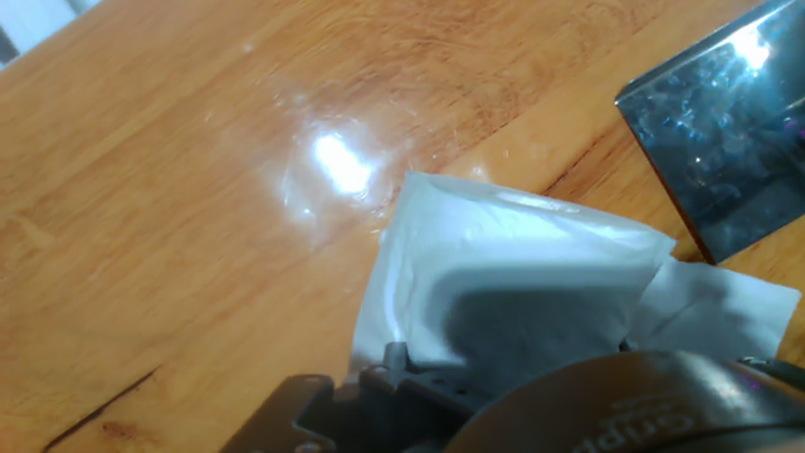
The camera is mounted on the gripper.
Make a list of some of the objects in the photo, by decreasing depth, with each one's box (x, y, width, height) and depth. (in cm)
- dark glossy box: [616, 0, 189, 262]; 28.4 cm
- white paper napkin: [628, 258, 172, 102]; 28.1 cm

